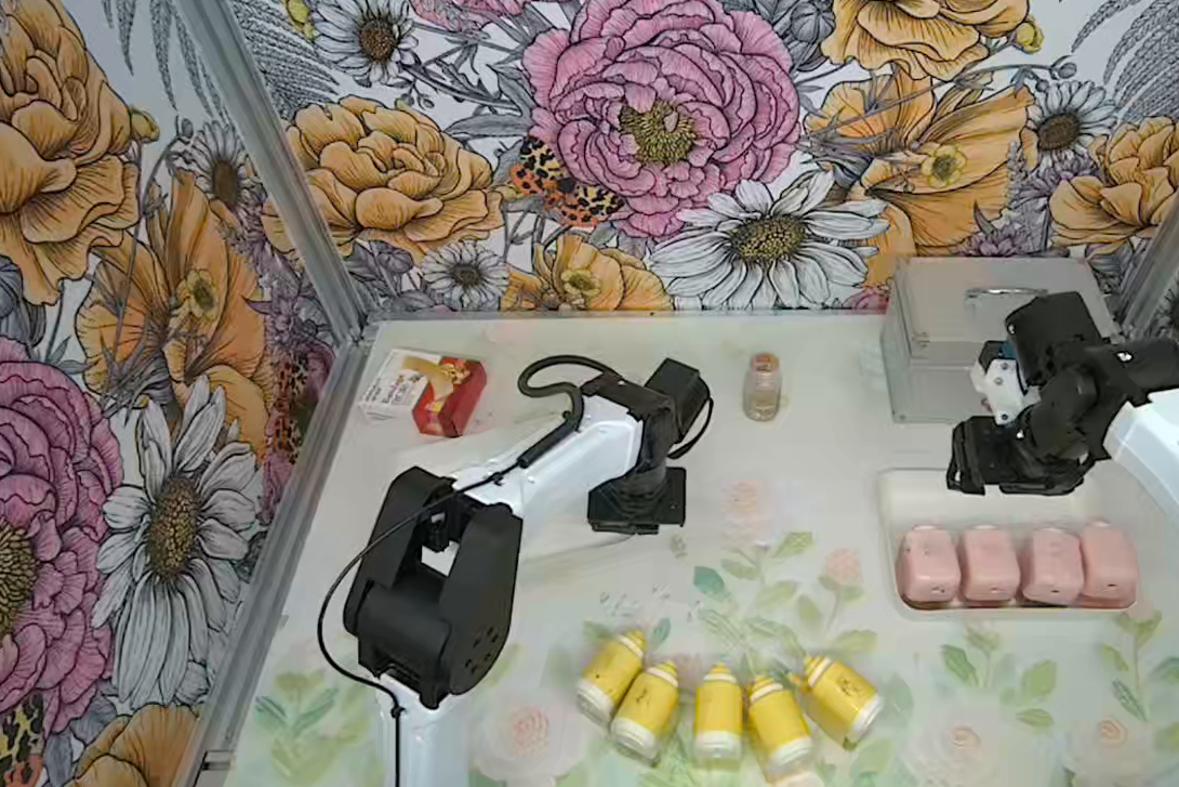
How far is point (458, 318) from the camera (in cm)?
126.7
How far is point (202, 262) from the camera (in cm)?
92.0
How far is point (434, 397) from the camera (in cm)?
108.6
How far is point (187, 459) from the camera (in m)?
0.89
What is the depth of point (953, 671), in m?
0.90
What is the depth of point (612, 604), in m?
0.94
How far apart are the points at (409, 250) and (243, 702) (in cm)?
62.0
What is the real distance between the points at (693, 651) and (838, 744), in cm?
18.1
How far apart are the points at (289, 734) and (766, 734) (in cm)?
49.7
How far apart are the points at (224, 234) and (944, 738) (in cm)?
98.2
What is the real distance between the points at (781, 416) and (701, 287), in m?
0.26
